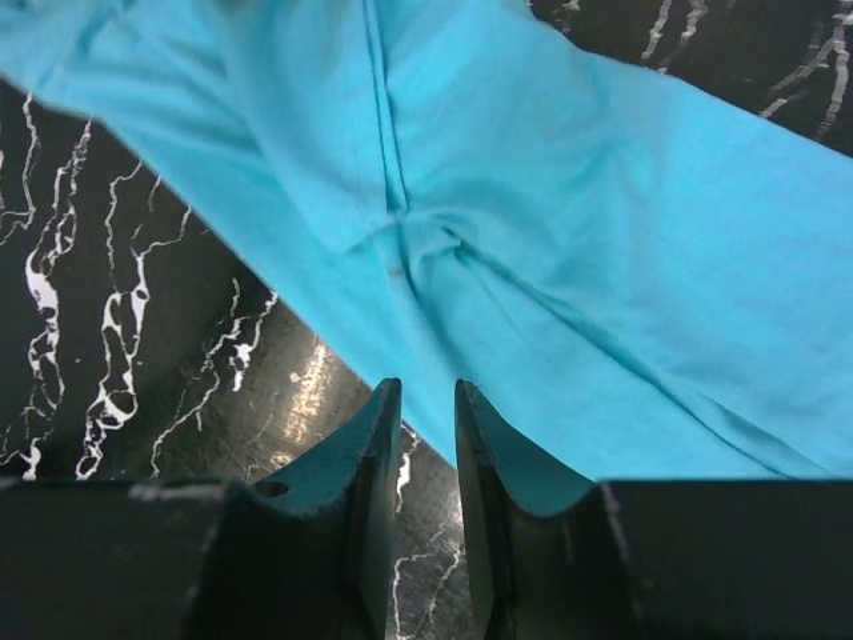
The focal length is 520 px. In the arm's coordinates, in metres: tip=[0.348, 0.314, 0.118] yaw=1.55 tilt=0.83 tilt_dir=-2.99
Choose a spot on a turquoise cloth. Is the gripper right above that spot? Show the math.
Turquoise cloth: at (501, 207)
Going straight down, the gripper lands at: (468, 356)
Offset right in the image: about 0.016 m
Offset up in the image: about 0.067 m
Image right, in the arm's axes = (cos(yaw), sin(yaw)) = (cos(1.55), sin(1.55)) = (0.021, 1.000)
Image up, in the arm's axes = (-sin(yaw), cos(yaw)) = (-1.000, 0.021)
Move = offset right * image right + offset up * image up = 0.016 * (0.021, 1.000) + 0.067 * (-1.000, 0.021) = (-0.067, 0.017) m
Goal = tip + move = (0.348, 0.314) + (-0.067, 0.017) = (0.281, 0.331) m
Length of the move = sqrt((-0.067)^2 + 0.017^2) = 0.069 m
Lined up (within 0.02 m)? 0.069 >= 0.02, so no
